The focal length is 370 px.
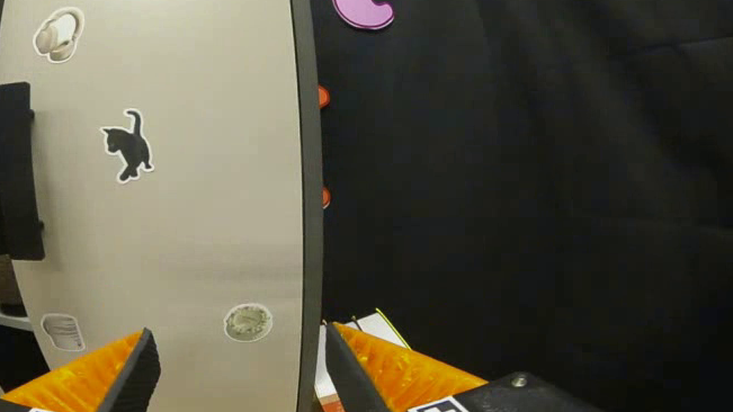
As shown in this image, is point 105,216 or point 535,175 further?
point 535,175

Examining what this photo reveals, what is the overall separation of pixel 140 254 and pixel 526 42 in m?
1.042

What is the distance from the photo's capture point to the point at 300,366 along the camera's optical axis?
34.2 centimetres

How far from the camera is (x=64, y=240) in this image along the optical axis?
21.1 cm

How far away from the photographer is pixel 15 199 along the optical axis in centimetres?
15.6

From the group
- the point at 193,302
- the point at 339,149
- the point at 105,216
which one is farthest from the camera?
the point at 339,149

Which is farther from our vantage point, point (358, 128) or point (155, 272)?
point (358, 128)

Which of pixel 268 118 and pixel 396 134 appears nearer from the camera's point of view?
pixel 268 118

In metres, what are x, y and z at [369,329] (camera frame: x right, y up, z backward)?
(0.017, -0.199, -0.497)

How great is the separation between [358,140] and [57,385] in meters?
0.774

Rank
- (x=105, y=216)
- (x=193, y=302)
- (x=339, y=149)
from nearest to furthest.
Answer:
(x=105, y=216), (x=193, y=302), (x=339, y=149)

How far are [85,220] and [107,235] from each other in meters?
0.024

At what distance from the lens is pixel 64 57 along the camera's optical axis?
0.180m

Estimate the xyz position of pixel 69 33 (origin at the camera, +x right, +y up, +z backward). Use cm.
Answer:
(-22.2, 15.5, -17.7)

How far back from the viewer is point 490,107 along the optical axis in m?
0.917

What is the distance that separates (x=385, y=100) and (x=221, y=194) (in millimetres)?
625

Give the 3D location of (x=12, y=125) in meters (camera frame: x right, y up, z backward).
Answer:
(-0.229, 0.056, -0.145)

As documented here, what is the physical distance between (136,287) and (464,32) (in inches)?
38.78

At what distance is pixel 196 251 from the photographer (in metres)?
0.267

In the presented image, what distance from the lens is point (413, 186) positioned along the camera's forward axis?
2.859 feet

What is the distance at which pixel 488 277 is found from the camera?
3.299 ft

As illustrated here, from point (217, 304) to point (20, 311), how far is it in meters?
0.268

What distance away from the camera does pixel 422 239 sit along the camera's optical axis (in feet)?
2.973
